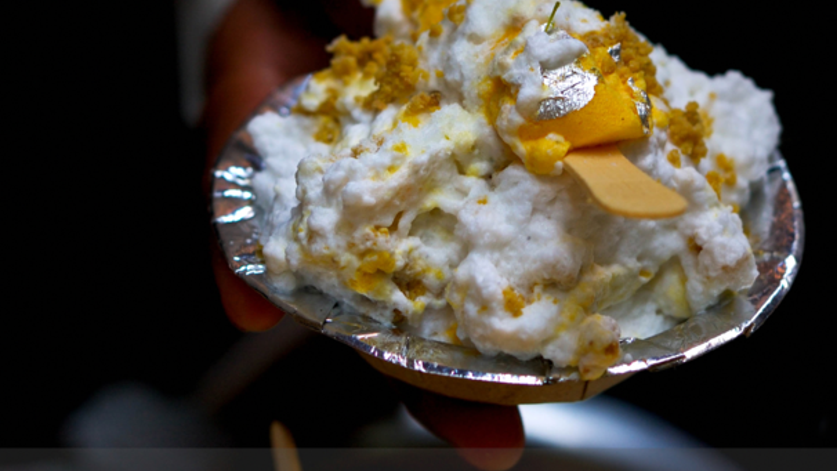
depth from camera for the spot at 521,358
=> 24 centimeters
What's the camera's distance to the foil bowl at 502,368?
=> 24 centimeters
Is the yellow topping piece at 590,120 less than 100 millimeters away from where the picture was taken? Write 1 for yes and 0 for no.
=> 0
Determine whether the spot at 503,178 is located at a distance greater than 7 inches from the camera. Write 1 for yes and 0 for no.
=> 1
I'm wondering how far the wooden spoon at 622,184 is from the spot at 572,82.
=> 3 centimeters
